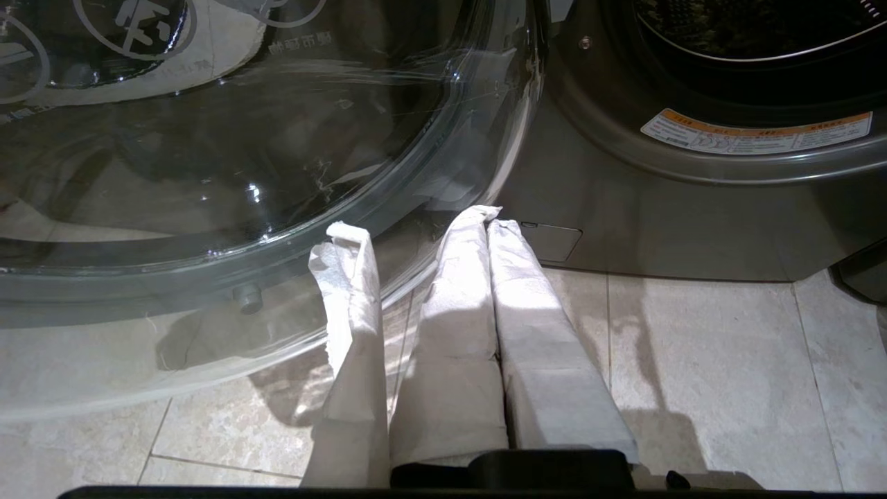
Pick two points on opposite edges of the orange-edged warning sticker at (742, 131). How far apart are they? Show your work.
Actual size ≈ 24.5 cm
Edges: (641, 130), (866, 134)
Size in the image = sqrt((866 - 641)^2 + (134 - 130)^2) = 225 px
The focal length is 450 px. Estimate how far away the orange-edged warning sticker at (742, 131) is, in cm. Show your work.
Depth = focal length * actual size / size in the image = 450 * 24.5 / 225 = 49.0 cm
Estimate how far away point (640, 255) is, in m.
0.712
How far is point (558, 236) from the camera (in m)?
0.691
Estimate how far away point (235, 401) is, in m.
0.690
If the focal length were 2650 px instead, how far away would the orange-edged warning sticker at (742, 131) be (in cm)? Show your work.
Depth = focal length * actual size / size in the image = 2650 * 24.5 / 225 = 288.6 cm
